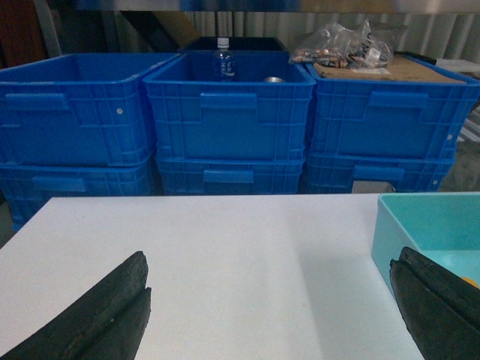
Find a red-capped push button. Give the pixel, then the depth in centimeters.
not in view
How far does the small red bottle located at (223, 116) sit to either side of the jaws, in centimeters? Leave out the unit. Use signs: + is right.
not in view
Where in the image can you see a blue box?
(386, 226)
